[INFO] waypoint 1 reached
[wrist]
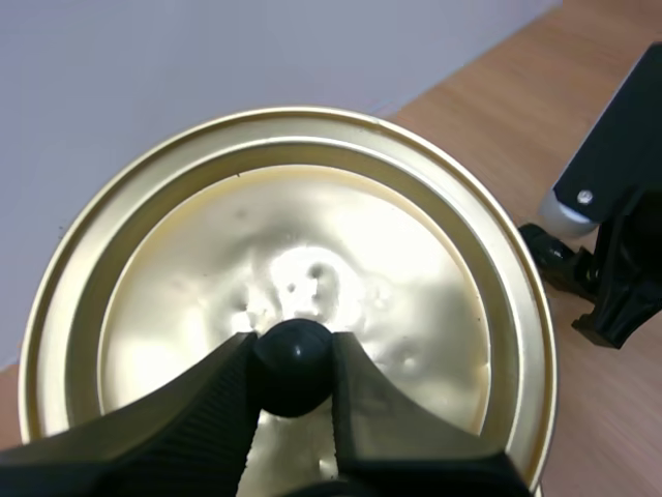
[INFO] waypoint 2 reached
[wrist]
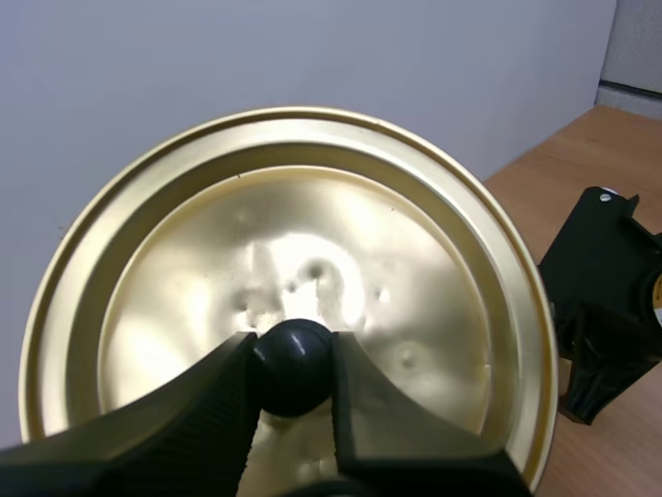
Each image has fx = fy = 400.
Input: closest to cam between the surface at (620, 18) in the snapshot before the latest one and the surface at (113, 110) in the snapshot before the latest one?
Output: the surface at (113, 110) in the snapshot before the latest one
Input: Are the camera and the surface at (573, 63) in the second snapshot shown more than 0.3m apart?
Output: yes
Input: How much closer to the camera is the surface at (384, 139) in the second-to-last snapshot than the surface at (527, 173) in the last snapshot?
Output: 0.438m
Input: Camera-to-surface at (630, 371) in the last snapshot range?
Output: about 0.274m
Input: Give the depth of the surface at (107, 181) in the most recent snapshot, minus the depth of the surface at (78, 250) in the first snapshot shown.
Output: 0.175m
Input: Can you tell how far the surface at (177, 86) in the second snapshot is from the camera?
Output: about 0.316m
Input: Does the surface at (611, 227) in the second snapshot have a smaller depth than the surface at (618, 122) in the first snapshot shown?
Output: no
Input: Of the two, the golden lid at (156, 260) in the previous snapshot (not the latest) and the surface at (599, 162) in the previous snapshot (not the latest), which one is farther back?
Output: the surface at (599, 162) in the previous snapshot (not the latest)
